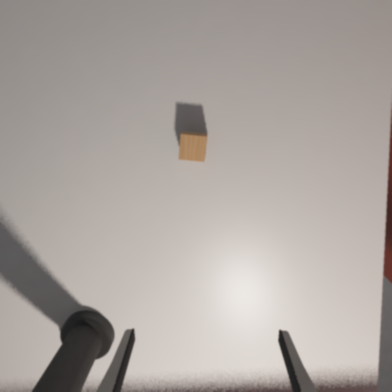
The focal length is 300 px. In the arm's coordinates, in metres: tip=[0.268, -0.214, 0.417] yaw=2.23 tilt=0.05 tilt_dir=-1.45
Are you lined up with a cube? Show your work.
Cube: at (192, 146)
Where the gripper would land: (215, 170)
Offset right in the image ≈ -0.028 m
Offset up in the image ≈ 0.039 m
Image right, in the arm's axes = (cos(yaw), sin(yaw)) = (cos(2.23), sin(2.23)) = (-0.612, 0.790)
Image up, in the arm's axes = (-sin(yaw), cos(yaw)) = (-0.790, -0.612)
Move = offset right * image right + offset up * image up = -0.028 * (-0.612, 0.790) + 0.039 * (-0.790, -0.612) = (-0.014, -0.046) m
Goal = tip + move = (0.268, -0.214) + (-0.014, -0.046) = (0.254, -0.260) m
Distance to move = sqrt((-0.014)^2 + (-0.046)^2) = 0.048 m
Lined up (within 0.02 m)? 0.048 >= 0.02, so no
